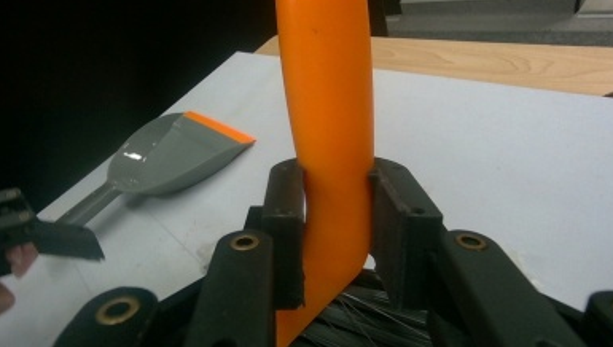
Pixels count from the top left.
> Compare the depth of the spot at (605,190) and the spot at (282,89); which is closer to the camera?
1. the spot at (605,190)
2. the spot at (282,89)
1
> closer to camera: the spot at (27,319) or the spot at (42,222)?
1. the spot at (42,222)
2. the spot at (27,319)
1
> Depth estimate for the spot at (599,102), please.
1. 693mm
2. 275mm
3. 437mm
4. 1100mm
2
